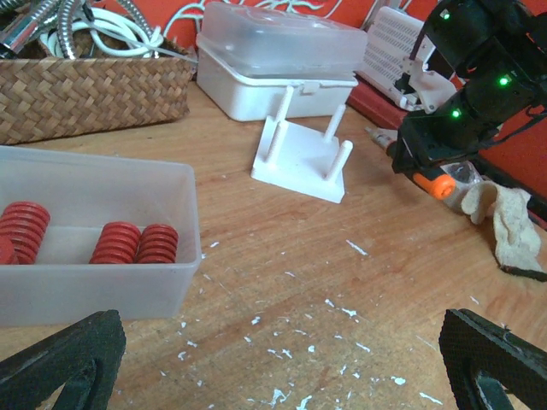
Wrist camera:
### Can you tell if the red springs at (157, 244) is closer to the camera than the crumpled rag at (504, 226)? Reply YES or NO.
YES

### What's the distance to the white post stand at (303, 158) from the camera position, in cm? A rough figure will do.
The camera is 46 cm from the white post stand at (303, 158).

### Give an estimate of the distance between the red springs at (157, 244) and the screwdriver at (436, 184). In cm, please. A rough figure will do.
Close to 34 cm.

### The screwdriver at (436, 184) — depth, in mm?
415 mm from the camera.

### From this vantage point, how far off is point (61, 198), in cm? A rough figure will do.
It's roughly 26 cm from the lens.

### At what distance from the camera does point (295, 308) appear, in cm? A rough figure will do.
Estimated at 29 cm.

